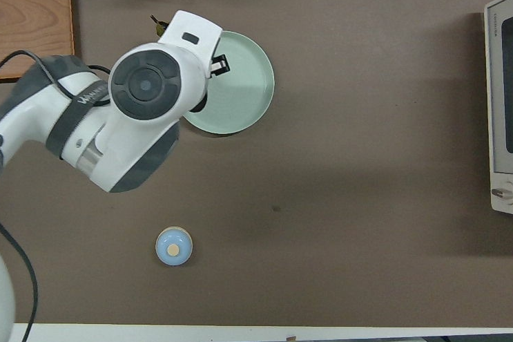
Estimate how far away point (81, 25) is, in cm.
86.3
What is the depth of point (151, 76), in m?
0.443
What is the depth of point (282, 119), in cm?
85.0
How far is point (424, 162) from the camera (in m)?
0.844
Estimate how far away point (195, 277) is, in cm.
82.6
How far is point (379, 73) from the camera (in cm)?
85.5
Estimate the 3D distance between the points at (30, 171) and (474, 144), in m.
0.796
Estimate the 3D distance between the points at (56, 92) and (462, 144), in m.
0.727
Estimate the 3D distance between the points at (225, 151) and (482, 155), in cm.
45.7
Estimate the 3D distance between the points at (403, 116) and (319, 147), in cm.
16.2
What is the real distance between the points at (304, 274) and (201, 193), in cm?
22.7
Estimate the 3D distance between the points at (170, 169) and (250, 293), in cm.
25.6
